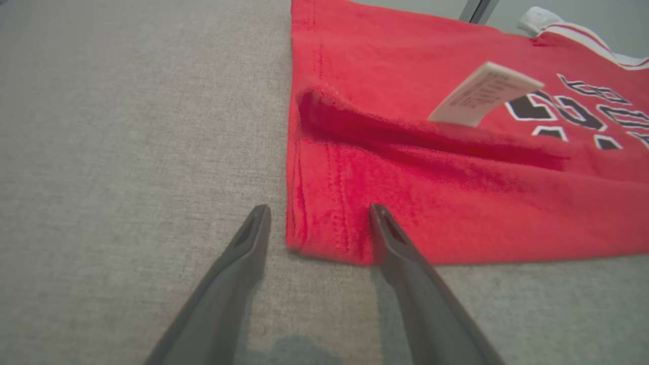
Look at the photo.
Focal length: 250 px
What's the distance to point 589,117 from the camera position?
Approximately 6.6 in.
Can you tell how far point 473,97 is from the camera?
4.1 in.
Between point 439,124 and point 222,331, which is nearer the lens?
Point 222,331 is nearer.
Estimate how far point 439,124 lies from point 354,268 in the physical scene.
Around 3.1 in, point to point.
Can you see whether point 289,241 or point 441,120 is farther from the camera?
point 441,120
